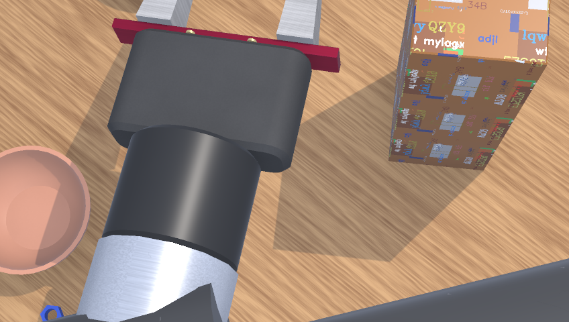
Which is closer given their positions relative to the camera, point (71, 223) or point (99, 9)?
point (71, 223)

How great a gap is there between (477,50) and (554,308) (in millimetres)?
265

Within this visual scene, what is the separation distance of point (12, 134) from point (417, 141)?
28.8 centimetres

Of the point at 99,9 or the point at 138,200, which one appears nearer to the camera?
the point at 138,200

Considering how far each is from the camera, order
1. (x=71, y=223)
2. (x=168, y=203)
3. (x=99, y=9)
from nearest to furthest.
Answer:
1. (x=168, y=203)
2. (x=71, y=223)
3. (x=99, y=9)

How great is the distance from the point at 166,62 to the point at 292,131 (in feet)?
0.252

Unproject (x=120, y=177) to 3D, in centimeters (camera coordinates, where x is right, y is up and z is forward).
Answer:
(-8.1, -0.8, 46.1)

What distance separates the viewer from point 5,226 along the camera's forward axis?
0.641 m

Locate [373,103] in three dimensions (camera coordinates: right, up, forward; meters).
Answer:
(0.063, 0.040, 0.655)

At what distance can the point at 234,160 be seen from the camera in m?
0.453

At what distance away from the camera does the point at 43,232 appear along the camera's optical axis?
63.9 cm

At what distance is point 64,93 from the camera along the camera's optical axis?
66.9 cm

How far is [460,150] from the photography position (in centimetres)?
59.7

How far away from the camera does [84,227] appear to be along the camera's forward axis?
2.002ft

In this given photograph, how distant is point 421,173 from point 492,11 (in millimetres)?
206

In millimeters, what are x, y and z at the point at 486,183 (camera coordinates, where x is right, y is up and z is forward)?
(138, -15, 635)

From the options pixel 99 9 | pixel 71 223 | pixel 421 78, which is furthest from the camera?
pixel 99 9

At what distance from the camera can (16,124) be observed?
2.183 feet

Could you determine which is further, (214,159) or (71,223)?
(71,223)

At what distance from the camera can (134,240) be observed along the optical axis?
0.429m

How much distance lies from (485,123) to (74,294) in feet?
0.975

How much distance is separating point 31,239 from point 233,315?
0.491ft

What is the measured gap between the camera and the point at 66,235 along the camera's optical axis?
2.087 feet
